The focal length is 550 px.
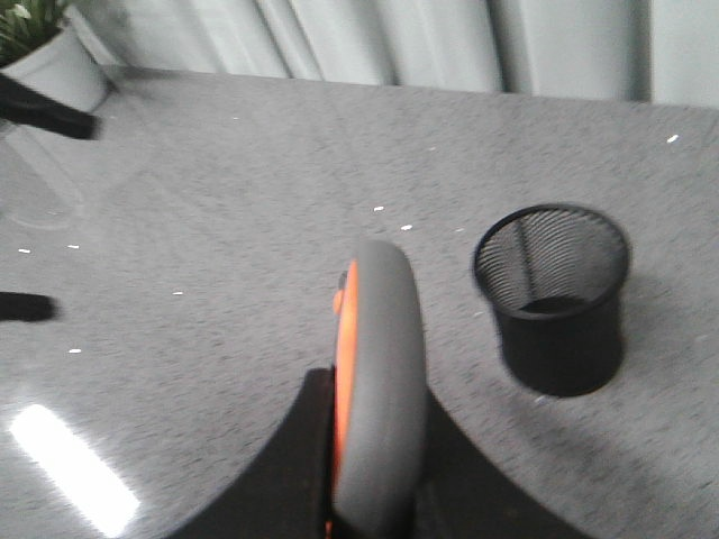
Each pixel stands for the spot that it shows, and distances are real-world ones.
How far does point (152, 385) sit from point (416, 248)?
265mm

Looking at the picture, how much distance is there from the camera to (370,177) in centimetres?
59.4

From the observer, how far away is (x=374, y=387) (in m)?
0.071

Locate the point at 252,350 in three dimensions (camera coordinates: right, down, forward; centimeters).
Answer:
(-9.7, 8.1, 47.9)

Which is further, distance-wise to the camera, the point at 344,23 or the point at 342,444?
the point at 344,23

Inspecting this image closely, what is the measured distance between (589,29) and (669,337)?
31.5cm

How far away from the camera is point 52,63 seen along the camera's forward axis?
3.007 ft

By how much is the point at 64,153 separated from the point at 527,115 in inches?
29.10

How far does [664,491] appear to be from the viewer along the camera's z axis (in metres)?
0.309

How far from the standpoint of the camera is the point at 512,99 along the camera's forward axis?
1.964 feet

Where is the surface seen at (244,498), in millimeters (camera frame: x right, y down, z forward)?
(-15, 30, 69)

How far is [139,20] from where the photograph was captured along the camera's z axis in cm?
94.8

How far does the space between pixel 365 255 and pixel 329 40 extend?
70.7 centimetres

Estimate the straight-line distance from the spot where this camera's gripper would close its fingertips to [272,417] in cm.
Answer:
33.1

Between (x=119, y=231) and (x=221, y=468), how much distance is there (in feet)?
1.270

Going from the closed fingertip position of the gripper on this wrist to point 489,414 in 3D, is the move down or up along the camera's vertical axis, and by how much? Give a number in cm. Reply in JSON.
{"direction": "down", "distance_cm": 7.4}

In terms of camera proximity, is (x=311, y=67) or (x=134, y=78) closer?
(x=311, y=67)

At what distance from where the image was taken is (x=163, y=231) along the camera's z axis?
65.5 cm

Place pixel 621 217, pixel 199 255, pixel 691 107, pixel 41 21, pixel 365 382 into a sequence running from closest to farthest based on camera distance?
pixel 365 382 → pixel 621 217 → pixel 691 107 → pixel 199 255 → pixel 41 21

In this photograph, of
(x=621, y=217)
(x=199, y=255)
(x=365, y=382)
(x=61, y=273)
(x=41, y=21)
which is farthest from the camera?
(x=41, y=21)

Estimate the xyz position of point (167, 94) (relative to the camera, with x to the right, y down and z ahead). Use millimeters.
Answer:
(-329, -274, 931)

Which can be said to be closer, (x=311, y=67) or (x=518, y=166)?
(x=518, y=166)

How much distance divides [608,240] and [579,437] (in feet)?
0.403

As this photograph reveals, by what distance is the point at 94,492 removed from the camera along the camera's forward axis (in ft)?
1.423

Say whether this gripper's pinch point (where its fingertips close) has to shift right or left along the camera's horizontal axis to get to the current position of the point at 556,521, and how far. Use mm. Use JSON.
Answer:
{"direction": "right", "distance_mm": 21}

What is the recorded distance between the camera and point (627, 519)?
1.004 ft

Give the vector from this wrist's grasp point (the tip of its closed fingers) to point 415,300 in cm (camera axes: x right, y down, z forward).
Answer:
(0.7, -2.5, -3.5)
